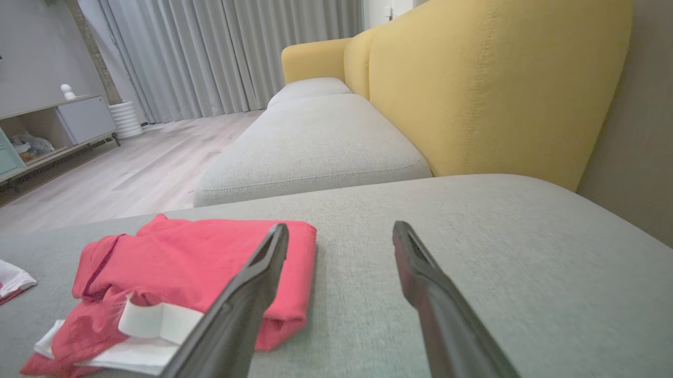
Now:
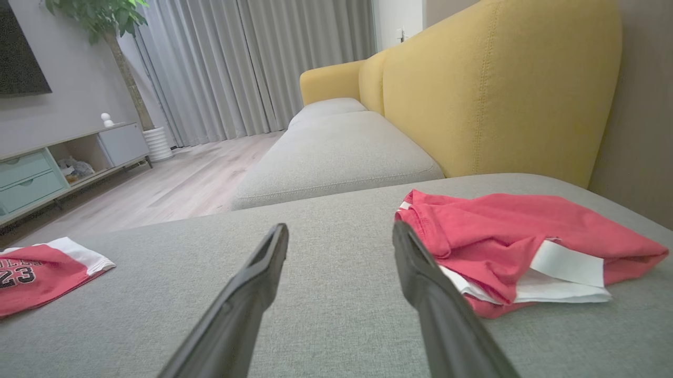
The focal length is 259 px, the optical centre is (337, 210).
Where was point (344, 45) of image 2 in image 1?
[330, 21]
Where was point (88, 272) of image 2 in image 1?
[2, 292]
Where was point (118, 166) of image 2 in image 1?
[80, 143]
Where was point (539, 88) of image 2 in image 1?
[540, 81]
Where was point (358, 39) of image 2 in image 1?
[344, 14]
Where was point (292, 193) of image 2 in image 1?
[263, 187]
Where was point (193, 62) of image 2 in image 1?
[164, 30]
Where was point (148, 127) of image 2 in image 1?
[115, 101]
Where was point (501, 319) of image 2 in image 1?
out of view
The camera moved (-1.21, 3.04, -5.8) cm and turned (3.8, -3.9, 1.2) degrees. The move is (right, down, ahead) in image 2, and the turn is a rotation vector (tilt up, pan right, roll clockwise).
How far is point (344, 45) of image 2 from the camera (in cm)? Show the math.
In image 1: (330, 21)
Lens distortion: small
Without the rotation = (330, 21) rotated by (-3.8, 3.9, -1.2) degrees = (344, 46)
Parallax in y = 46 - 45 = 1 px, too small to triangulate
Depth by eye ~ 315.4 cm
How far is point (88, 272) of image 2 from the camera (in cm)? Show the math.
In image 1: (2, 292)
Lens distortion: too large to triangulate
Depth by eye ~ 32.9 cm
